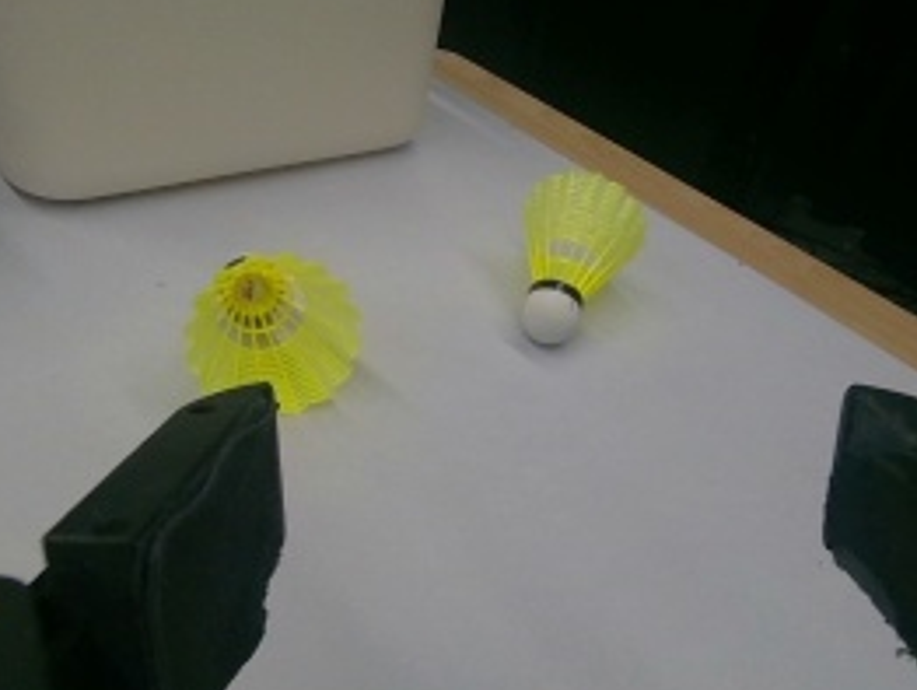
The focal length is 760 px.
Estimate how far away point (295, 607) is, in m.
0.233
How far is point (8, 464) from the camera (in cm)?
25.4
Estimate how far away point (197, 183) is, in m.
0.412
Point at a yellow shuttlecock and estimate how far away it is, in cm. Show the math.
Location: (274, 316)
Endpoints: (193, 308), (355, 351)
Apparent size = √((355 - 193)² + (351 - 308)²) = 168 px
Actual size ≈ 6.3 cm
Depth = focal length · actual size / apparent size = 760 · 6.3 / 168 = 28.5 cm
